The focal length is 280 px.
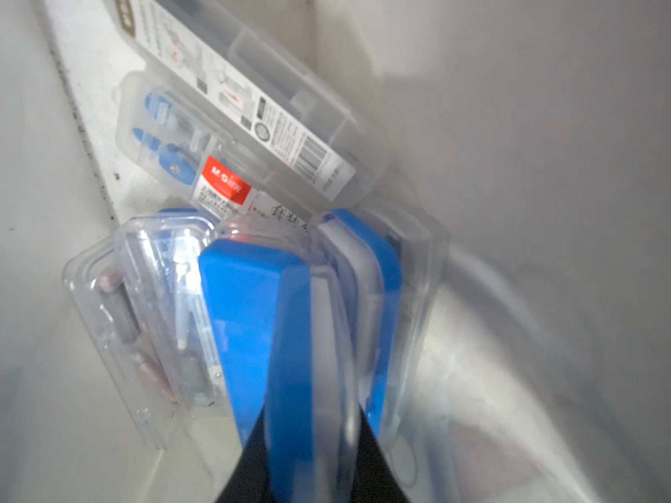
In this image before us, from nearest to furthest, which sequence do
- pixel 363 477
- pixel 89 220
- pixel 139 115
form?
1. pixel 363 477
2. pixel 139 115
3. pixel 89 220

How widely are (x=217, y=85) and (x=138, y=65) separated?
42 millimetres

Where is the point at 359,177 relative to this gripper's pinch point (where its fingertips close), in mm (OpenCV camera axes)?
(16, -76, 14)

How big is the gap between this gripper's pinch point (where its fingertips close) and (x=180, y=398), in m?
0.137

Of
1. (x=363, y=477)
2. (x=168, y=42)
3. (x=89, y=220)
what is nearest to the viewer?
(x=363, y=477)

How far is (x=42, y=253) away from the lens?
0.396 ft

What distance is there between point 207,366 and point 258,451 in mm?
120

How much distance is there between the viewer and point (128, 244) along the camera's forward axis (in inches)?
5.11

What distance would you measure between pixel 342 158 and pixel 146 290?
119 mm

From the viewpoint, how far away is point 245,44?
93 millimetres

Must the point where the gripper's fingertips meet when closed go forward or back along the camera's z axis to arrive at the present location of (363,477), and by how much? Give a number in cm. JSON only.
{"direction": "back", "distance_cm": 3.2}

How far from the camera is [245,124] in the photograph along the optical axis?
0.111 m

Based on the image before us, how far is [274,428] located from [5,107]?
147 mm

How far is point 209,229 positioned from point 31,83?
8.7 cm

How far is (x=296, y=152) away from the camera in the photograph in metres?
0.110

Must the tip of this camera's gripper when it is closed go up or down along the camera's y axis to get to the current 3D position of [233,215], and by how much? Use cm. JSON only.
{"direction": "up", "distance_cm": 6.6}

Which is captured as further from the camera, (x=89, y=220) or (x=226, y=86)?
(x=89, y=220)

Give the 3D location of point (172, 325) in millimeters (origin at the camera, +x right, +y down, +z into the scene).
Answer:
(-92, 39, 151)

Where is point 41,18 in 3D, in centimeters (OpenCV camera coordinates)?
(-11.8, -8.7, 10.2)

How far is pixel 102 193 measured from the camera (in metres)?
0.144

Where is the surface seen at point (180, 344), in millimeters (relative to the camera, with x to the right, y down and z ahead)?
(-91, 50, 157)

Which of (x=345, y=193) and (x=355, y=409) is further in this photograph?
(x=345, y=193)

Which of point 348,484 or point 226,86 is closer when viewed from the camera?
point 348,484

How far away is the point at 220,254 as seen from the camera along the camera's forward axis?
0.105m

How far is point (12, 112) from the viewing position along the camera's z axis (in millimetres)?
99

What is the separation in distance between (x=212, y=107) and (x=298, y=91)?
0.040 m

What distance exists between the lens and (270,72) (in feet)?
0.313
